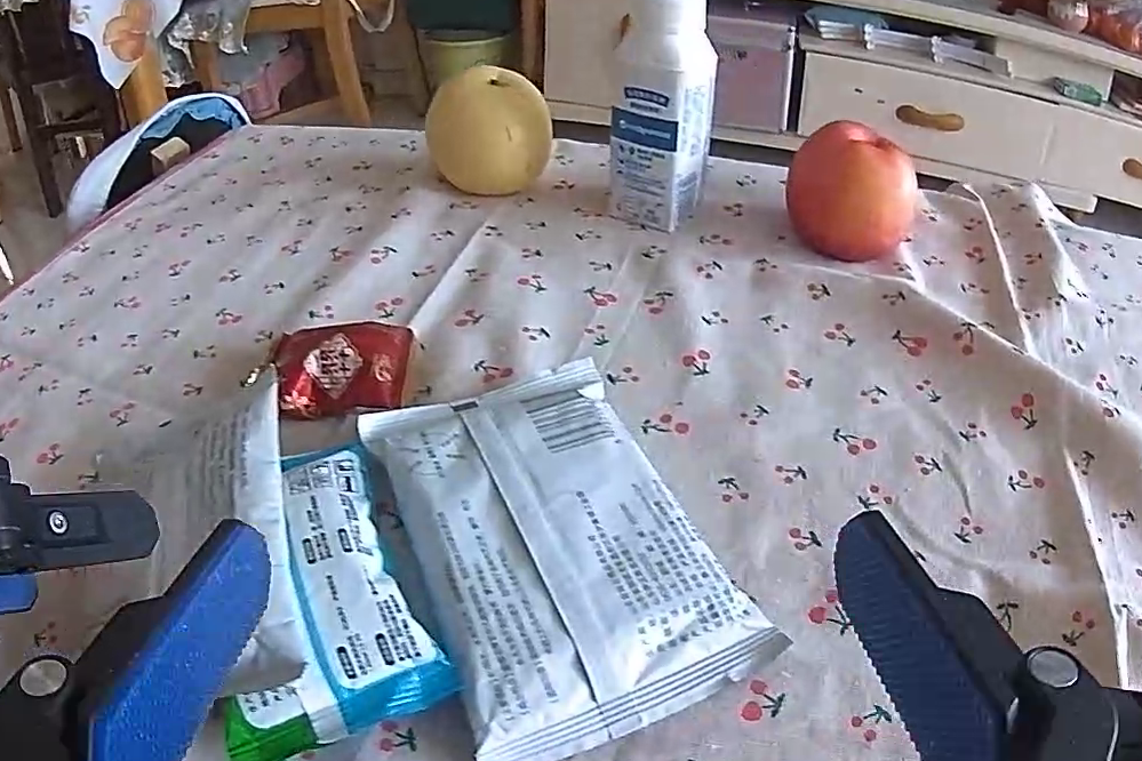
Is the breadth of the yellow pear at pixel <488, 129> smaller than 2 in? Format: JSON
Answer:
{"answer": false}
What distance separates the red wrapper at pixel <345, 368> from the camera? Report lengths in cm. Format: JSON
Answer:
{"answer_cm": 28.0}
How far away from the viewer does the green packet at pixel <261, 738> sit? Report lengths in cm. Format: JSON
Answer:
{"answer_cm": 16.3}
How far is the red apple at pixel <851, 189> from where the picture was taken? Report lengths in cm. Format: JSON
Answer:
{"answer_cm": 34.4}
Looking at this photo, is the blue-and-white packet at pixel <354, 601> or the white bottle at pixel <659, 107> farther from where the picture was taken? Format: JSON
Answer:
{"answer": "white bottle"}
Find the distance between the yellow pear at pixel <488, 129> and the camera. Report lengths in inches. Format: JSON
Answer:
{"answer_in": 16.0}
